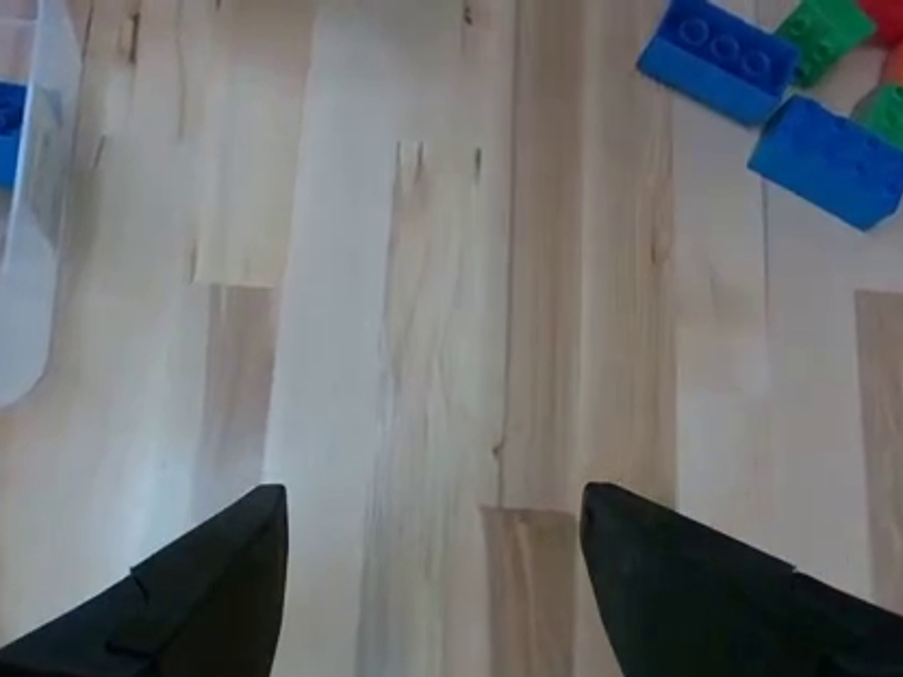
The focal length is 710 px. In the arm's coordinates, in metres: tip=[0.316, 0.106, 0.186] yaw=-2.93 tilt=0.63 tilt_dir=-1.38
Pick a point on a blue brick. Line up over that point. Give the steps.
Blue brick: pixel (819, 155)
Where the gripper would land: (389, 571)
Error right in the picture ≈ 0.194 m
Error up in the picture ≈ 0.181 m
Picture right, in the arm's axes = (cos(yaw), sin(yaw)) = (cos(-2.93), sin(-2.93)) = (-0.978, -0.210)
Picture up, in the arm's axes = (-sin(yaw), cos(yaw)) = (0.210, -0.978)
Move = error right · picture right + error up · picture up = 0.194 · (-0.978, -0.210) + 0.181 · (0.210, -0.978) = (-0.152, -0.218) m
Goal = tip + move = (0.316, 0.106) + (-0.152, -0.218) = (0.164, -0.112) m
Length of the move = √((-0.152)² + (-0.218)²) = 0.266 m
Lined up already (within 0.02 m)? 0.266 ≥ 0.02, so no
